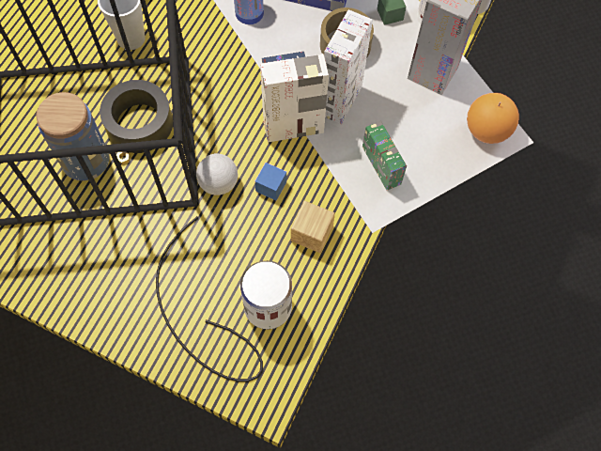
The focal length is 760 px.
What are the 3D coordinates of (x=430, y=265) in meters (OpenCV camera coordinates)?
(0.365, 0.112, 2.128)

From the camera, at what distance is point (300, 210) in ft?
3.870

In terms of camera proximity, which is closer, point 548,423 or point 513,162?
point 548,423

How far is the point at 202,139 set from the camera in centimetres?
128.6

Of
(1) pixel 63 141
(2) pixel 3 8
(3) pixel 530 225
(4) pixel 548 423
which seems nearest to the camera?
(1) pixel 63 141

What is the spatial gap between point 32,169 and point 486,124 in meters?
0.752

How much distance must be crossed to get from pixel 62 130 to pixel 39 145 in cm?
18.5

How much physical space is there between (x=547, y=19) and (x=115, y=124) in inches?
68.00

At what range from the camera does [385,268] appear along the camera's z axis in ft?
6.965

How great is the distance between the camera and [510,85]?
2.365 m

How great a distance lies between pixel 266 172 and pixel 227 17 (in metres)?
0.347

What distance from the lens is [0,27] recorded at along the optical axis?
120.5 cm

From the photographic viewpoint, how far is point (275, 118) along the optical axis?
1220mm

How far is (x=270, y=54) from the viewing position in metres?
1.355

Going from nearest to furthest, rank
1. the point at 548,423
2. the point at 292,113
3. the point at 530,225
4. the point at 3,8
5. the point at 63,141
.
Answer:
the point at 63,141 → the point at 292,113 → the point at 3,8 → the point at 548,423 → the point at 530,225

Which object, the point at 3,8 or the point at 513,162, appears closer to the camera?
the point at 3,8

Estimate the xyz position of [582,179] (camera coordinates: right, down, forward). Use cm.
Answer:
(83.4, -13.5, 224.0)

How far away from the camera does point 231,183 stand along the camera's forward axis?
120.8cm

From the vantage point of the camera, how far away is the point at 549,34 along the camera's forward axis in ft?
8.017

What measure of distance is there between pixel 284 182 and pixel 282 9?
0.362 metres

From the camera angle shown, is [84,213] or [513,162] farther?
[513,162]

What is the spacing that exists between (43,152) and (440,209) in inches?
54.73

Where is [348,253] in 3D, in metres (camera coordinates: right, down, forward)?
(0.077, 0.044, 1.210)
